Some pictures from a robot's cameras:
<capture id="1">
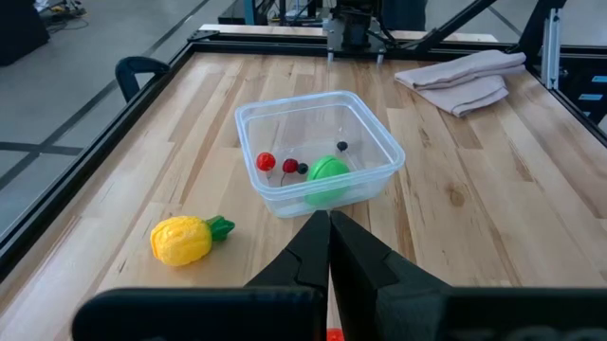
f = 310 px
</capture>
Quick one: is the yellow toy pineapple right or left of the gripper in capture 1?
Left.
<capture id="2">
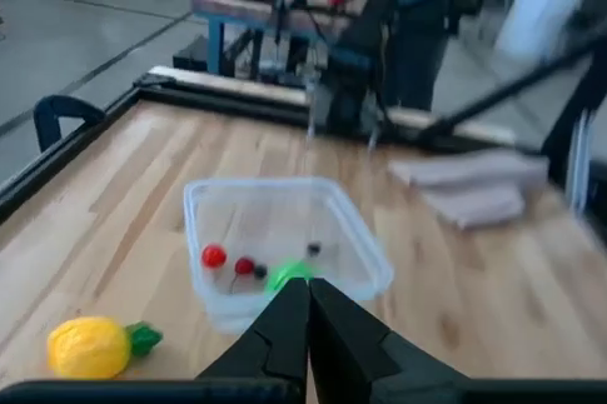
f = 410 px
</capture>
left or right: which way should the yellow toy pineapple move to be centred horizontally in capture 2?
Right.
